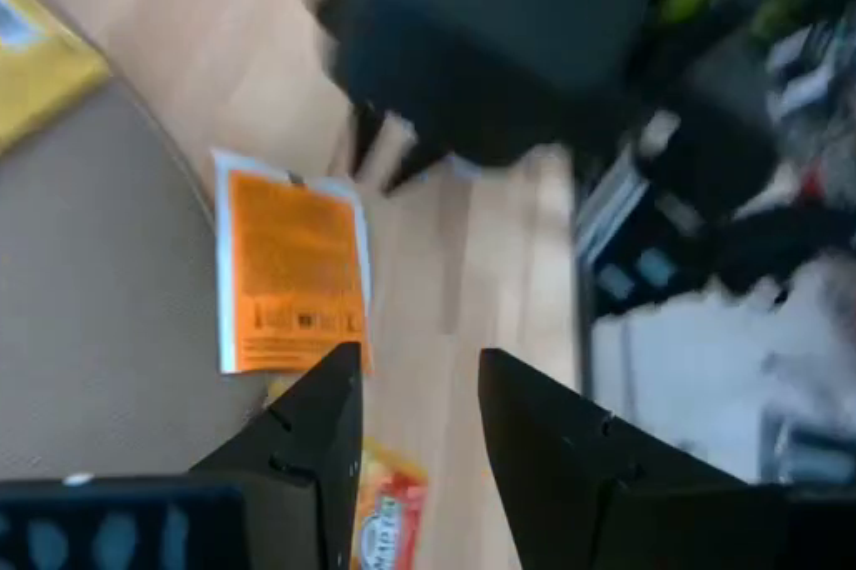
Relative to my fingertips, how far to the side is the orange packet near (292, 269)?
left 1.6 in
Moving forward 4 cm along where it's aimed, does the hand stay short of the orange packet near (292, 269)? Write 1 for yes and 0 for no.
1
